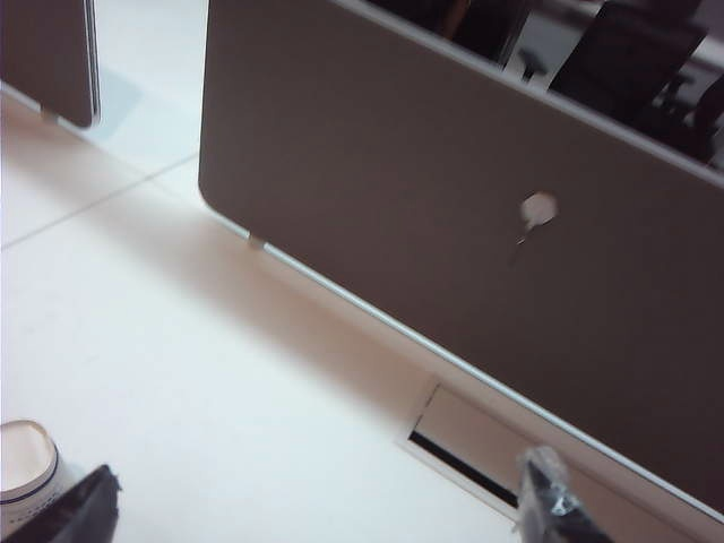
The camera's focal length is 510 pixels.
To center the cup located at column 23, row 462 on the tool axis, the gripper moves 9.2 inches to the left and 8.5 inches down.
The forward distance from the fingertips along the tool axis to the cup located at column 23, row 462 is 6.5 inches.
